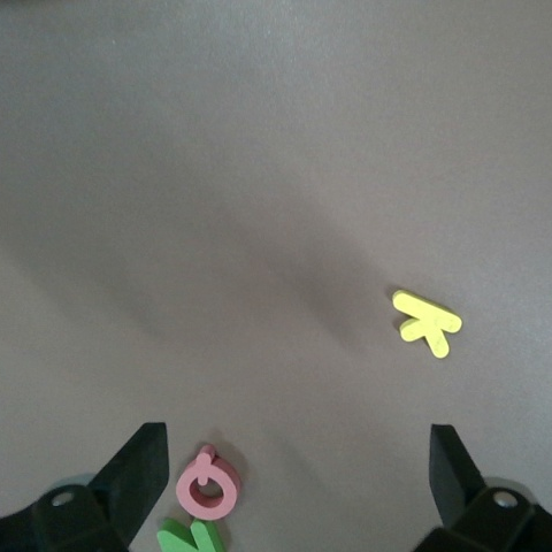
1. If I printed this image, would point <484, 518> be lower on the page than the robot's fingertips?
yes
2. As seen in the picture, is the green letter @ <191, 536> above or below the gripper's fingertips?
below
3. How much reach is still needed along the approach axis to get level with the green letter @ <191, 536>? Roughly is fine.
0.07 m
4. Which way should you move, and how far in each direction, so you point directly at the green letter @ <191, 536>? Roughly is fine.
left 0.06 m / down 0.08 m
